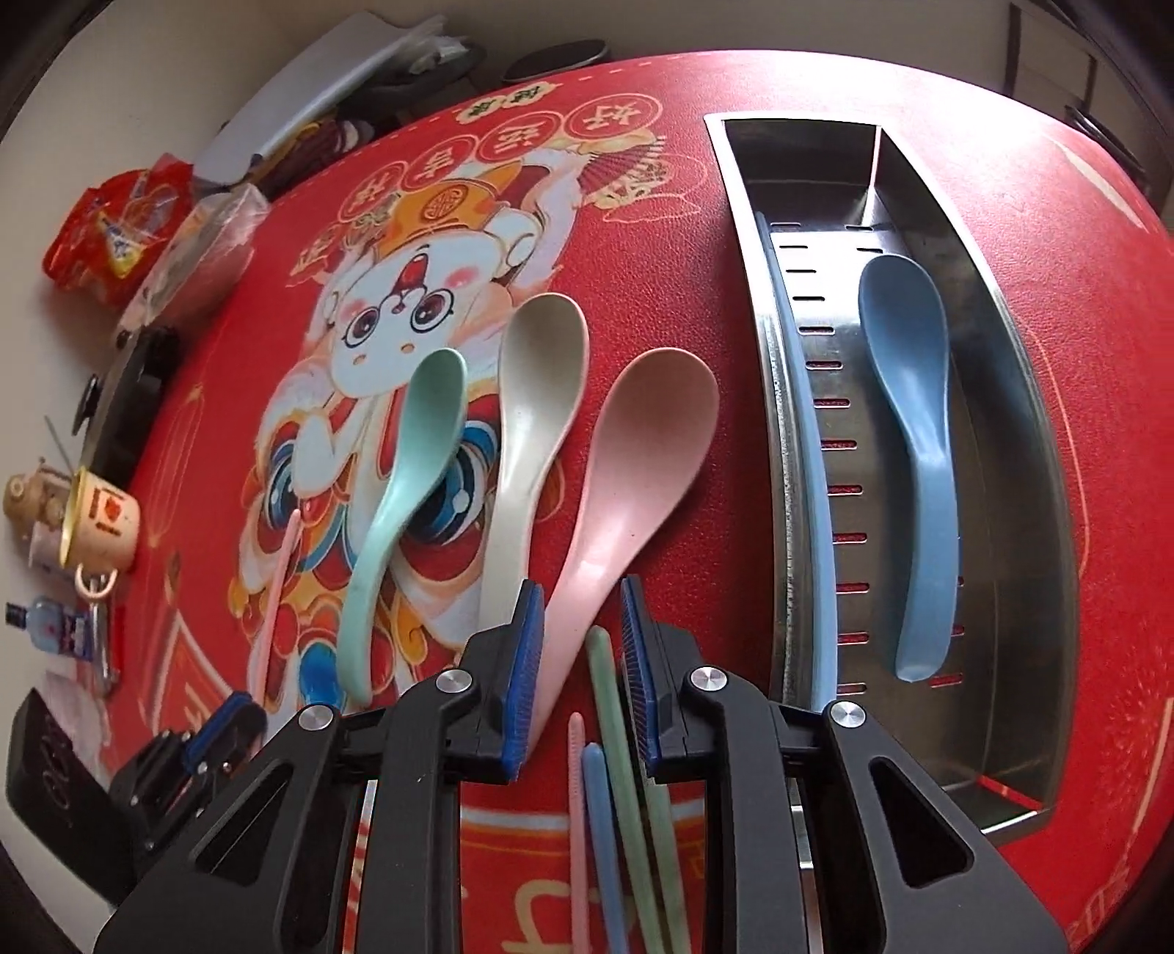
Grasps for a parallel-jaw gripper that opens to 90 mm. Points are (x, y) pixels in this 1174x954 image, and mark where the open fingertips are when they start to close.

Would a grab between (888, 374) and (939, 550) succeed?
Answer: No

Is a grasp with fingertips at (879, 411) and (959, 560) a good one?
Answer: No

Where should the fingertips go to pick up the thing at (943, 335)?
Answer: [[868, 456], [966, 457]]

